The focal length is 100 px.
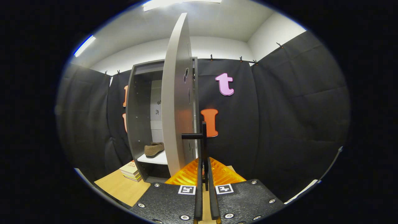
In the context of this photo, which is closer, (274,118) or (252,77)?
(274,118)

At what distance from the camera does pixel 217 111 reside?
3.036ft

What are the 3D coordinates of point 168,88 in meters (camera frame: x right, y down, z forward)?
(-0.043, -0.040, 0.120)

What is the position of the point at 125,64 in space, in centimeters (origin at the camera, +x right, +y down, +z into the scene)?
(-118.8, -91.2, 103.4)

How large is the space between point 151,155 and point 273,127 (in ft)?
3.21

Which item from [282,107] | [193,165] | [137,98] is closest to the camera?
[193,165]

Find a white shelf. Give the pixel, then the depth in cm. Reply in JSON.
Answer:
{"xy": [155, 159], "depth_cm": 46.2}

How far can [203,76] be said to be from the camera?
0.94 meters

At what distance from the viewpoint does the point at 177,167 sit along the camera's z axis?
0.379ft

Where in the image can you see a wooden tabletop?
(119, 186)

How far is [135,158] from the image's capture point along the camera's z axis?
41.5 cm

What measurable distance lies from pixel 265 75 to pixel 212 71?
0.56 metres

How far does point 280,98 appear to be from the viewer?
0.68 meters

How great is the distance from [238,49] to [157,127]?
1.74 meters

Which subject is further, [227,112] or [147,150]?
[227,112]

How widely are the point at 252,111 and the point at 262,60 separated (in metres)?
0.67

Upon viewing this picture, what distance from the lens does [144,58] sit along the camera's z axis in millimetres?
1083

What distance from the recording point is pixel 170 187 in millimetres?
62

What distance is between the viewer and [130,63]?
1.05 meters
